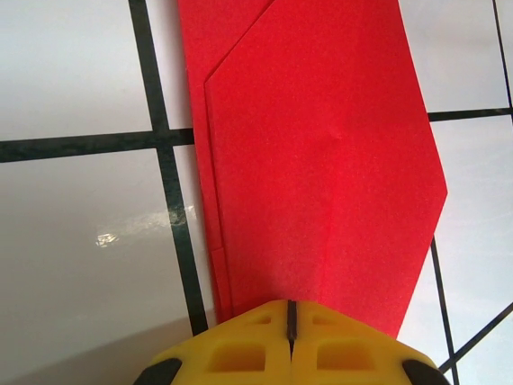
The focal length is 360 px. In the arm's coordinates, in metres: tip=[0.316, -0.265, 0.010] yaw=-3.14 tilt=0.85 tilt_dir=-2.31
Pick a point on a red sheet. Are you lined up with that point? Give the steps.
Red sheet: at (322, 181)
Spot straight below the gripper: (280, 316)
Error right in the image ≈ 0.011 m
Error up in the image ≈ 0.038 m
Image right, in the arm's axes = (cos(yaw), sin(yaw)) = (cos(-3.14), sin(-3.14)) = (-1.000, -0.002)
Image up, in the arm's axes = (-sin(yaw), cos(yaw)) = (0.002, -1.000)
Move = error right × image right + error up × image up = 0.011 × (-1.000, -0.002) + 0.038 × (0.002, -1.000) = (-0.011, -0.038) m
New position = tip + move = (0.316, -0.265) + (-0.011, -0.038) = (0.305, -0.303) m
Distance to move = √((-0.011)² + (-0.038)²) = 0.040 m
Lined up (within 0.02 m)? 0.040 ≥ 0.02, so no
